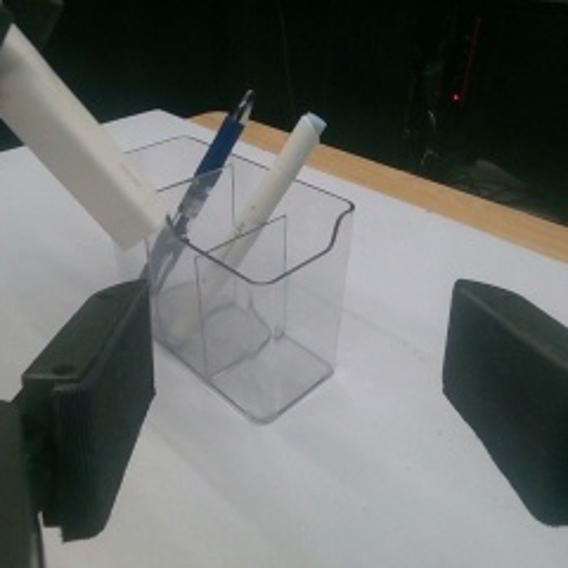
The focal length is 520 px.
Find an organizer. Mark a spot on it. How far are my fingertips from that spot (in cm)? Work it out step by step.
Where the fingertips would meet: at (286, 314), depth ≈ 11.2 cm
Organizer: at (244, 315), depth ≈ 22.1 cm
Forward = object depth − fingertip depth = 22.1 − 11.2 = 10.9 cm
Right of the fingertips ≈ -0.9 cm
Down from the fingertips ≈ 0.7 cm
Distance = √(forward² + right² + down²) = √(10.9² + (-0.9)² + 0.7²) = 11.0 cm
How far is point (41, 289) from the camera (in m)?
0.353
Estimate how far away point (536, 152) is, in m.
1.693
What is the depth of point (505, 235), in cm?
44.1
